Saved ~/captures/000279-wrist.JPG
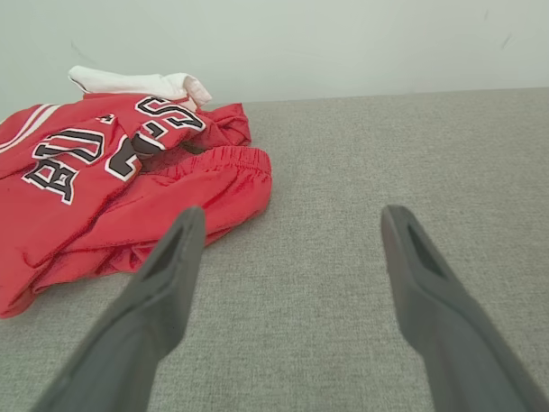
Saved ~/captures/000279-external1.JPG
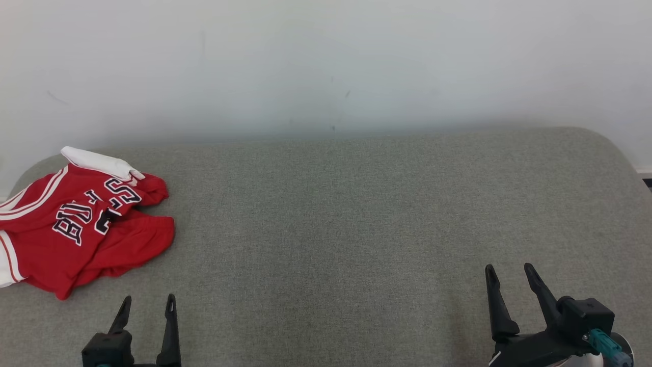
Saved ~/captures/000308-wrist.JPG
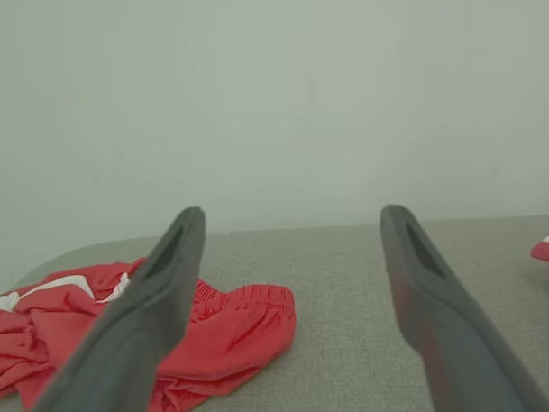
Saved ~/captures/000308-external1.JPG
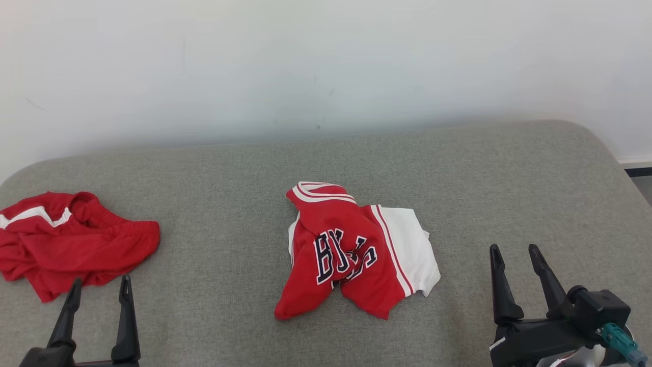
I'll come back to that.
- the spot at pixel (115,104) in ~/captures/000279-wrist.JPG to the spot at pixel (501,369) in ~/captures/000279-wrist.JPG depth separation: 0.306 m
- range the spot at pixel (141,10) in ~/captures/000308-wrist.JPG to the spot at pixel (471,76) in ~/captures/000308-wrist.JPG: 0.454 m
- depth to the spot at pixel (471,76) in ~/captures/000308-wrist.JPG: 0.598 m
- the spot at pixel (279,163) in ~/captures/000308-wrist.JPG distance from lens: 0.655 m
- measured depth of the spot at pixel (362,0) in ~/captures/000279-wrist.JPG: 0.566 m
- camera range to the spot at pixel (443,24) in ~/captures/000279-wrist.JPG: 0.578 m
